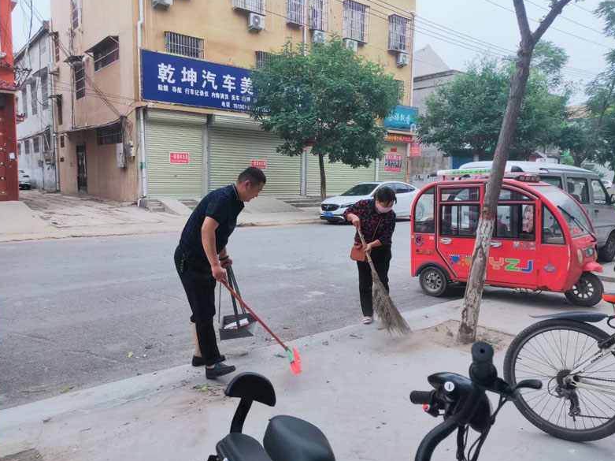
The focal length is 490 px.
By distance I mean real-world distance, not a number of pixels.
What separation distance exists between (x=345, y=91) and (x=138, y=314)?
44.5 feet

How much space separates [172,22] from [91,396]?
1744 cm

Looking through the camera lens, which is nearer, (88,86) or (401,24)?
(88,86)

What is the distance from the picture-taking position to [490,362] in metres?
1.47

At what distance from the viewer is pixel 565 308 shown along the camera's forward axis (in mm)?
6356

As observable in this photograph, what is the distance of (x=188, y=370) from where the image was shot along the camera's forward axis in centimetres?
408

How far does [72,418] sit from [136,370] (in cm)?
97

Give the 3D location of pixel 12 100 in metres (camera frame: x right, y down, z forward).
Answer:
(-10.19, -4.49, 16.88)

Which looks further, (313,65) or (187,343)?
(313,65)

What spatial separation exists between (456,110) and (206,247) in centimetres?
2189

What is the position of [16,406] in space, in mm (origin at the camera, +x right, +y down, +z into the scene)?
(-2108, 1270, 3547)

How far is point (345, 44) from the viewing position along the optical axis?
23490 mm

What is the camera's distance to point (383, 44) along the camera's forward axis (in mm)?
25903

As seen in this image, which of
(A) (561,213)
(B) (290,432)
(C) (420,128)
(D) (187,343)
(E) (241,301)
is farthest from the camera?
(C) (420,128)

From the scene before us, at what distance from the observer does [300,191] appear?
23384 mm

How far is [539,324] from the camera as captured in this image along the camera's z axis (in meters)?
3.14

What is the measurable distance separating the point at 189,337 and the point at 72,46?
22.7m

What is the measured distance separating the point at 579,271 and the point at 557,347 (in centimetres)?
356

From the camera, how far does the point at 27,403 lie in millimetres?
3561

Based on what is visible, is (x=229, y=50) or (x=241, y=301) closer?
(x=241, y=301)

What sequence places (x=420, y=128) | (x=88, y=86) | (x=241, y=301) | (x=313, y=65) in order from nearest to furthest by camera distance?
(x=241, y=301)
(x=313, y=65)
(x=88, y=86)
(x=420, y=128)

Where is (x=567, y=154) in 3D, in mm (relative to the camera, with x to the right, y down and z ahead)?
(21870, -6366, 41078)

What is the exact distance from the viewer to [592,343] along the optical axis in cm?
291
